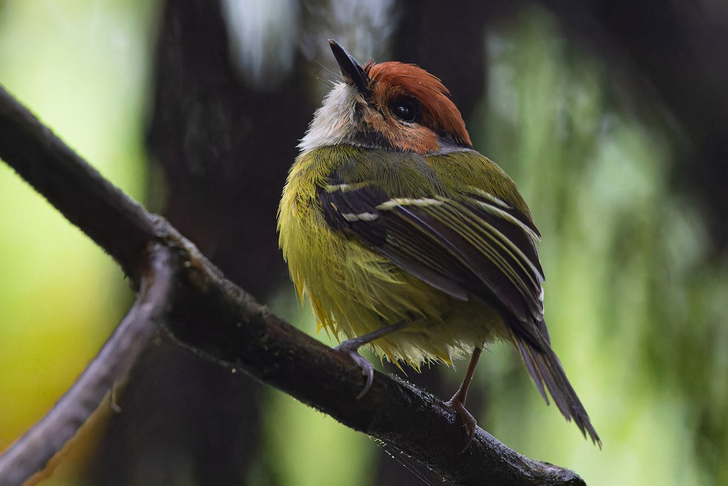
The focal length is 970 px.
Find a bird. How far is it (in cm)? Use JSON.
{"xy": [414, 234], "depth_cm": 16.8}
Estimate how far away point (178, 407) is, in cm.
19.4
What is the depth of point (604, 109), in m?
0.251
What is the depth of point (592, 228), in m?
0.240
